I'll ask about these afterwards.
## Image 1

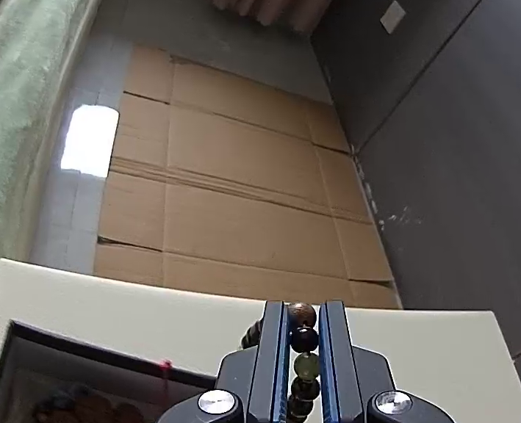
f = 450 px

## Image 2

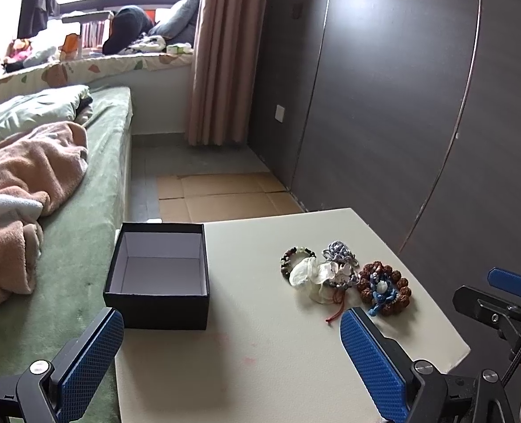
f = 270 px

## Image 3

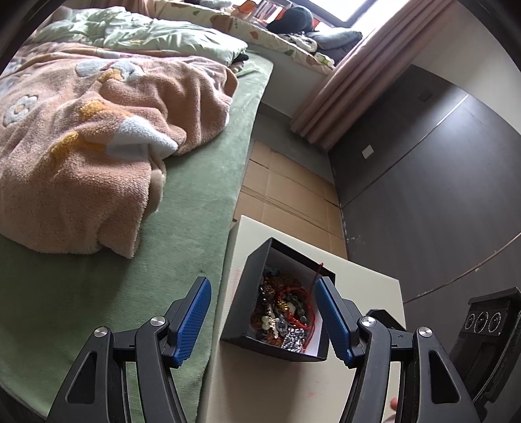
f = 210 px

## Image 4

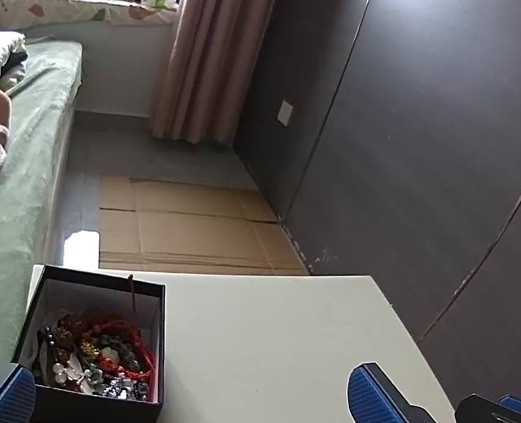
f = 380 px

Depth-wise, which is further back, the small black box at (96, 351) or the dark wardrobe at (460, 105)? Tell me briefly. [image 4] The dark wardrobe, I'd say.
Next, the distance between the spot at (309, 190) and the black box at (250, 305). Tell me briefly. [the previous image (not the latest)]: Around 115.9 cm, point to point.
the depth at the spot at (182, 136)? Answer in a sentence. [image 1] That's 106.2 cm.
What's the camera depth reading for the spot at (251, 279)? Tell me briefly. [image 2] Maybe 34.6 cm.
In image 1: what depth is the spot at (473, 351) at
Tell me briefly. 36.6 cm, roughly.
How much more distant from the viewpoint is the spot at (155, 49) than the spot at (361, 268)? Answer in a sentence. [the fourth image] Depth difference is 54.9 cm.
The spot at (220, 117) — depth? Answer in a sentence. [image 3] It's roughly 36.5 cm from the lens.
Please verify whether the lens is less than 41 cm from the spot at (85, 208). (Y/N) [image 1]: N
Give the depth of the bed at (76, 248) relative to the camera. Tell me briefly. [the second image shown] 32.4 cm or so.
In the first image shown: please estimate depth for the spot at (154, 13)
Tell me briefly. Looks like 135.9 cm.
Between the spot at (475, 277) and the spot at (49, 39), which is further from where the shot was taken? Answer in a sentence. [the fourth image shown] The spot at (49, 39) is farther.
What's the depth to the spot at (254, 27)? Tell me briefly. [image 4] Approximately 156.1 cm.
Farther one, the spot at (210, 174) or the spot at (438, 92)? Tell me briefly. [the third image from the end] The spot at (210, 174), by depth.
